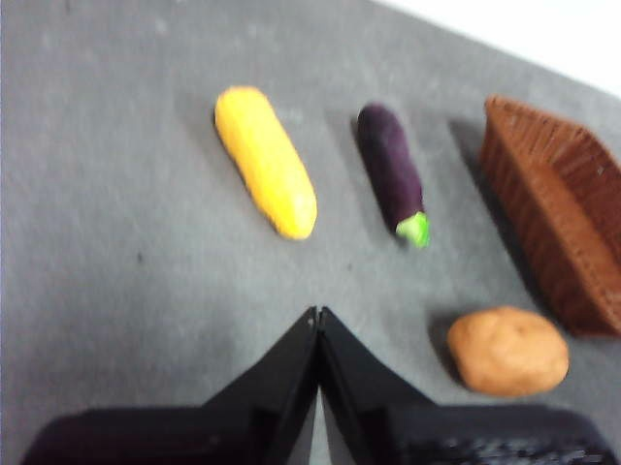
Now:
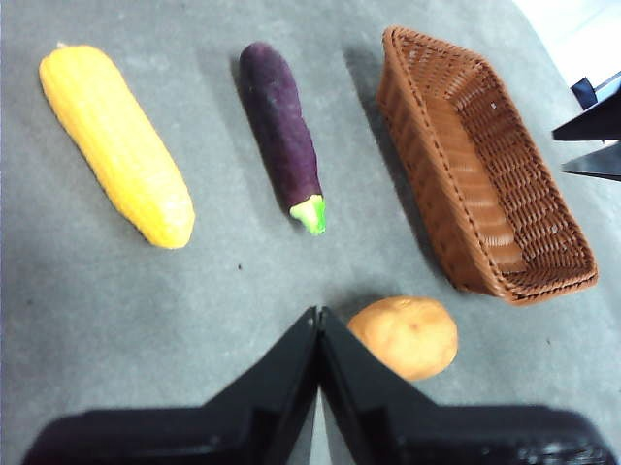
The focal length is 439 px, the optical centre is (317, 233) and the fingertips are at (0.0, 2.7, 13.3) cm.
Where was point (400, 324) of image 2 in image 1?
[504, 324]
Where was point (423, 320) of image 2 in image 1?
[530, 325]
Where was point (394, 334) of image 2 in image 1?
[498, 333]
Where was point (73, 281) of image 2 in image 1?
[220, 250]
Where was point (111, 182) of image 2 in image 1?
[257, 181]
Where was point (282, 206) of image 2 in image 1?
[389, 227]
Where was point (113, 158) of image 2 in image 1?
[261, 163]
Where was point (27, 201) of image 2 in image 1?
[195, 192]
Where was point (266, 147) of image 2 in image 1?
[376, 180]
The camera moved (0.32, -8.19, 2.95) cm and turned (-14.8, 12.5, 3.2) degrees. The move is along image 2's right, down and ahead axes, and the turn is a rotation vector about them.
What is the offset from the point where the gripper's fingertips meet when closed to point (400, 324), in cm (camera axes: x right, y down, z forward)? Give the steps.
In image 1: (504, 324)
Lens distortion: small
With the camera's turn undone = (504, 324) rotated by (14.8, -12.5, -3.2) degrees = (398, 200)
Parallax in y = 200 - 324 = -124 px
Pixels from centre = 200 - 233 = -33 px
Depth = (focal length × move down - pixels from centre × move ahead) / parallax = (439 × (-8.19) - (-33) × 2.95) / (-124) = (-3595.41 - (-97.35)) / (-124) = -3498.06 / (-124) = 28.2 cm
Right of the camera = (x - centre x) × depth / focal length = (400 - 317) × 28.2 / 439 = 5.3 cm
Down from the camera = (y - centre y) × depth / focal length = (324 - 233) × 28.2 / 439 = 5.8 cm
Offset = (right, down, depth) - fingertips = (5.3, 5.8, 28.2) - (0.0, 2.7, 13.3) = (5.3, 3.1, 14.9) cm
Between the fingers? no
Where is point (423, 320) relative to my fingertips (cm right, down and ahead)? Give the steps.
In image 1: (530, 325)
Lens distortion: small
With the camera's turn undone = (530, 325) rotated by (14.8, -12.5, -3.2) degrees = (420, 199)
Parallax in y = 199 - 320 = -121 px
Pixels from centre = 199 - 233 = -34 px
Depth = (focal length × move down - pixels from centre × move ahead) / parallax = (439 × (-8.19) - (-34) × 2.95) / (-121) = (-3595.41 - (-100.3)) / (-121) = -3495.11 / (-121) = 28.9 cm
Right of the camera = (x - centre x) × depth / focal length = (423 - 317) × 28.9 / 439 = 7.0 cm
Down from the camera = (y - centre y) × depth / focal length = (320 - 233) × 28.9 / 439 = 5.7 cm
Offset = (right, down, depth) - fingertips = (7.0, 5.7, 28.9) - (0.0, 2.7, 13.3) = (7.0, 3.0, 15.6) cm
Between the fingers? no
